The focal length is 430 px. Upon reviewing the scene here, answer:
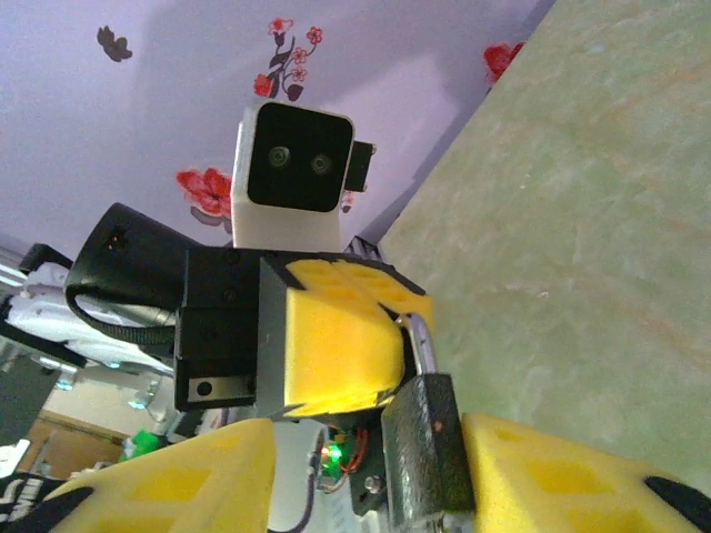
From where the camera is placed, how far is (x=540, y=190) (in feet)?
1.177

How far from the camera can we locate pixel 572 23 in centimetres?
43.4

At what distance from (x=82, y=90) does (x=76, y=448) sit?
10.450ft

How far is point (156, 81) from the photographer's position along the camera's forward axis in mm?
557

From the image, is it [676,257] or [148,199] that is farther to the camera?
[148,199]

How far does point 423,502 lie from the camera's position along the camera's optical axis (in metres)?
0.084

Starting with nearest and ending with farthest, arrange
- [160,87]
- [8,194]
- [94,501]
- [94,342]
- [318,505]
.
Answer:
1. [94,501]
2. [94,342]
3. [318,505]
4. [160,87]
5. [8,194]

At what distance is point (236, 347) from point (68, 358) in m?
0.364

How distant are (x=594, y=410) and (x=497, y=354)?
0.087 metres

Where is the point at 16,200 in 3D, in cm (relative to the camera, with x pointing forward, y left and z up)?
(60.7, 48.6, 9.5)

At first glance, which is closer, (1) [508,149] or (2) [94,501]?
(2) [94,501]

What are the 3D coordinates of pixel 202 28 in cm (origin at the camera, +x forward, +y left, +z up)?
(53.4, 19.4, 29.8)

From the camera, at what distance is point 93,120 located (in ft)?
1.869

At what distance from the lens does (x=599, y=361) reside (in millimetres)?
246

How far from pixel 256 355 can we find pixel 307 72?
0.496 meters

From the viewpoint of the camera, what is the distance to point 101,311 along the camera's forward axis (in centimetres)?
23.4

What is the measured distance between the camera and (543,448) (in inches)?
2.93

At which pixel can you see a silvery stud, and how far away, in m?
(374, 484), 0.347 m

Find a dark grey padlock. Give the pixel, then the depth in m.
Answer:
[433,444], 0.086 m
